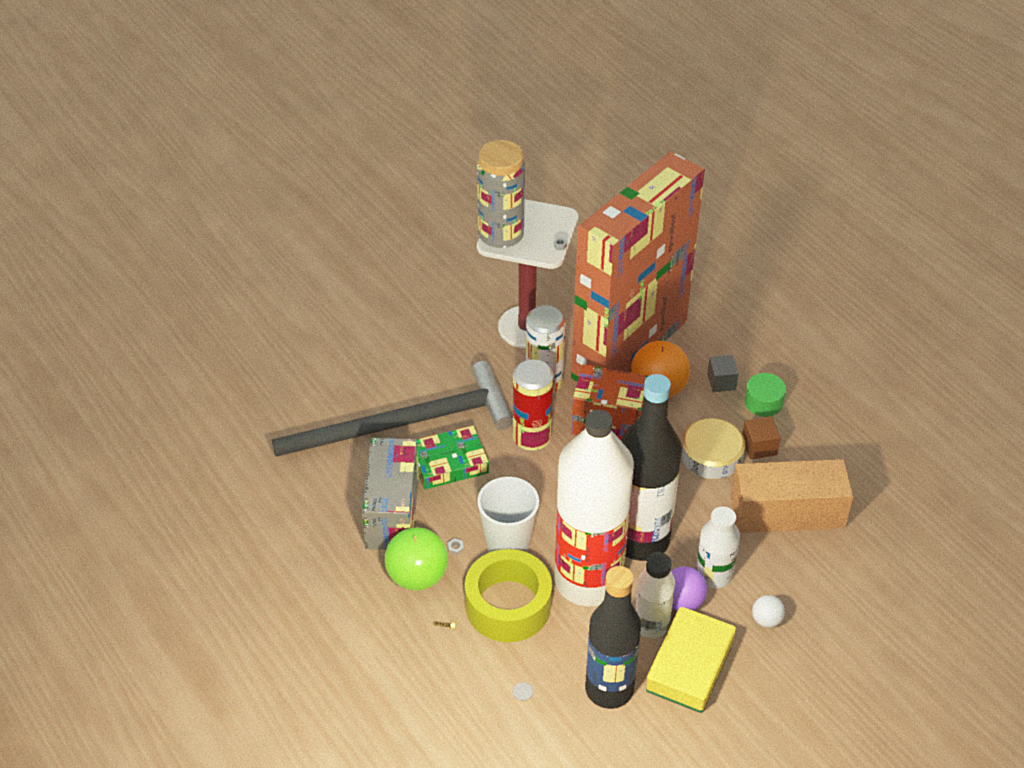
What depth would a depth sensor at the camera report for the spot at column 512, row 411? Approx. 227 centimetres
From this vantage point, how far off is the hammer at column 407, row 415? Approx. 223 centimetres
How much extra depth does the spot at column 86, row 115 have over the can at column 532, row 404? Approx. 56 centimetres
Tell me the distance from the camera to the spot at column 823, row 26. Approx. 288 centimetres
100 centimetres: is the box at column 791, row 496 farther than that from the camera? Yep
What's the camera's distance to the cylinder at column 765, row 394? Approx. 225 centimetres
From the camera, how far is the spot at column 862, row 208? Approx. 256 centimetres
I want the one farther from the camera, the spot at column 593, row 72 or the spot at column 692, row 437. The spot at column 593, row 72
